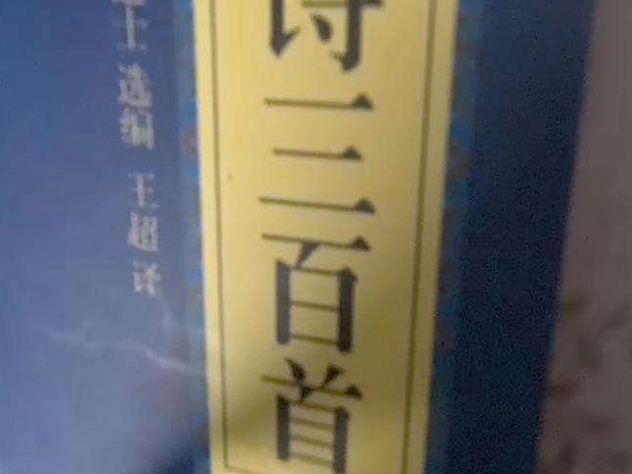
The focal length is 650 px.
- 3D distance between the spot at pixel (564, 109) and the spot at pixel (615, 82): 0.4in
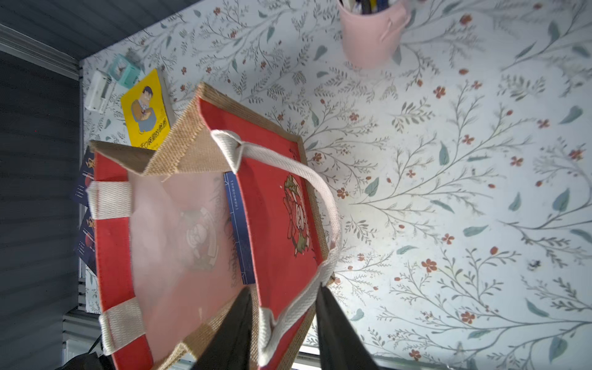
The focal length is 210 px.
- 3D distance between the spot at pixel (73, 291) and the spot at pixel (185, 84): 27.0in
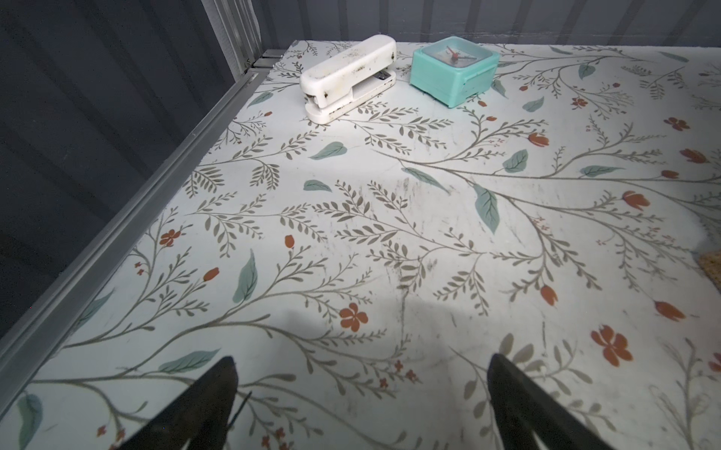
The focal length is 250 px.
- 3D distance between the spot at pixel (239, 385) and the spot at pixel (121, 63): 11.9in
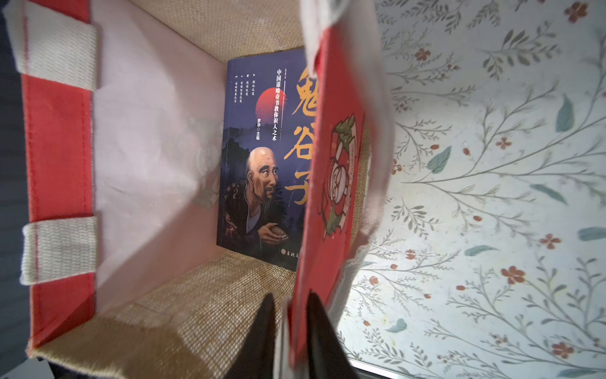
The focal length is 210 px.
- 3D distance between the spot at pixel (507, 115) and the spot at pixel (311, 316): 11.7in
